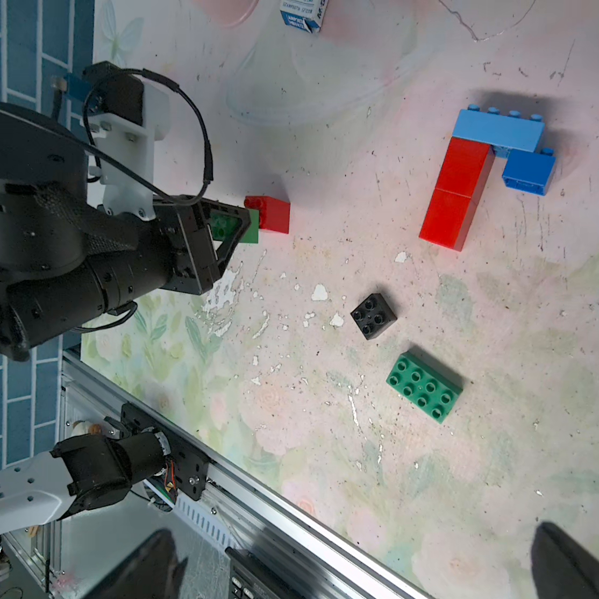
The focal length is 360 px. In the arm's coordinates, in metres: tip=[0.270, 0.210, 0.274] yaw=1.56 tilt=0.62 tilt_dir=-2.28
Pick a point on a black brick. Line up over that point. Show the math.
Black brick: pixel (373, 315)
Where the gripper would land: (489, 371)
Offset right in the image: about -0.103 m
Offset up in the image: about 0.045 m
Image right, in the arm's axes = (cos(yaw), sin(yaw)) = (cos(1.56), sin(1.56)) = (0.011, 1.000)
Image up, in the arm's axes = (-sin(yaw), cos(yaw)) = (-1.000, 0.011)
Move = offset right * image right + offset up * image up = -0.103 * (0.011, 1.000) + 0.045 * (-1.000, 0.011) = (-0.046, -0.103) m
New position = tip + move = (0.270, 0.210) + (-0.046, -0.103) = (0.224, 0.107) m
Length of the move = sqrt((-0.046)^2 + (-0.103)^2) = 0.113 m
Lined up before the move (within 0.02 m)? 0.113 >= 0.02, so no
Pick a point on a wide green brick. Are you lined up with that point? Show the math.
Wide green brick: pixel (424, 386)
Where the gripper would land: (489, 371)
Offset right in the image: about -0.053 m
Offset up in the image: about -0.015 m
Image right, in the arm's axes = (cos(yaw), sin(yaw)) = (cos(1.56), sin(1.56)) = (0.011, 1.000)
Image up, in the arm's axes = (-sin(yaw), cos(yaw)) = (-1.000, 0.011)
Move = offset right * image right + offset up * image up = -0.053 * (0.011, 1.000) + (-0.015) * (-1.000, 0.011) = (0.014, -0.053) m
New position = tip + move = (0.270, 0.210) + (0.014, -0.053) = (0.284, 0.157) m
Length of the move = sqrt(0.014^2 + (-0.053)^2) = 0.055 m
Lined up (within 0.02 m)? 0.055 >= 0.02, so no
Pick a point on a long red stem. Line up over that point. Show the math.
Long red stem: pixel (455, 192)
Where the gripper would land: (489, 371)
Offset right in the image: about -0.026 m
Offset up in the image: about 0.141 m
Image right, in the arm's axes = (cos(yaw), sin(yaw)) = (cos(1.56), sin(1.56)) = (0.011, 1.000)
Image up, in the arm's axes = (-sin(yaw), cos(yaw)) = (-1.000, 0.011)
Move = offset right * image right + offset up * image up = -0.026 * (0.011, 1.000) + 0.141 * (-1.000, 0.011) = (-0.141, -0.024) m
New position = tip + move = (0.270, 0.210) + (-0.141, -0.024) = (0.129, 0.186) m
Length of the move = sqrt((-0.141)^2 + (-0.024)^2) = 0.143 m
Lined up before the move (within 0.02 m)? 0.143 >= 0.02, so no
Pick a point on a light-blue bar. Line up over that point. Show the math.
Light-blue bar: pixel (498, 131)
Where the gripper would land: (489, 371)
Offset right in the image: about 0.005 m
Offset up in the image: about 0.179 m
Image right, in the arm's axes = (cos(yaw), sin(yaw)) = (cos(1.56), sin(1.56)) = (0.011, 1.000)
Image up, in the arm's axes = (-sin(yaw), cos(yaw)) = (-1.000, 0.011)
Move = offset right * image right + offset up * image up = 0.005 * (0.011, 1.000) + 0.179 * (-1.000, 0.011) = (-0.179, 0.007) m
New position = tip + move = (0.270, 0.210) + (-0.179, 0.007) = (0.091, 0.217) m
Length of the move = sqrt((-0.179)^2 + 0.007^2) = 0.179 m
Lined up before the move (within 0.02 m)? 0.179 >= 0.02, so no
